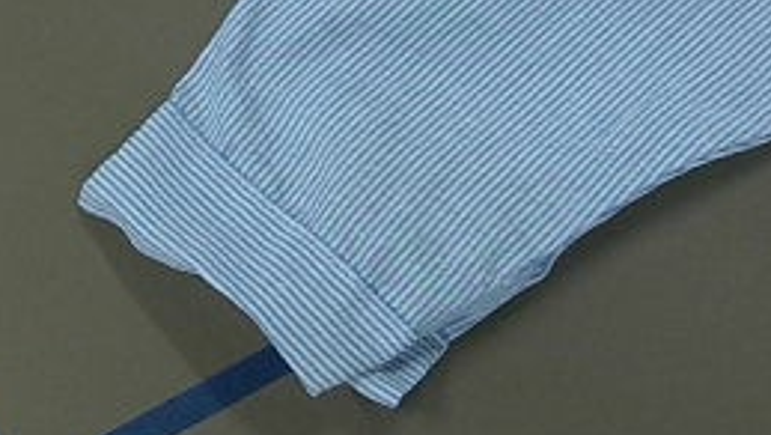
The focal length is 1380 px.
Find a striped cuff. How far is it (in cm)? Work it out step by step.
Position in the image: (162, 189)
Edge pixels: (121, 150), (401, 396)
Size in pixels = sqrt((401 - 121)^2 + (396 - 150)^2) = 373 px
Physical size ≈ 11.1 cm
Distance = focal length * physical size / size in pixels = 1380 * 11.1 / 373 = 41.1 cm
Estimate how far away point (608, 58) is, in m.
0.440
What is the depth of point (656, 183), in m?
0.420
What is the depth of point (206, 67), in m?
0.437
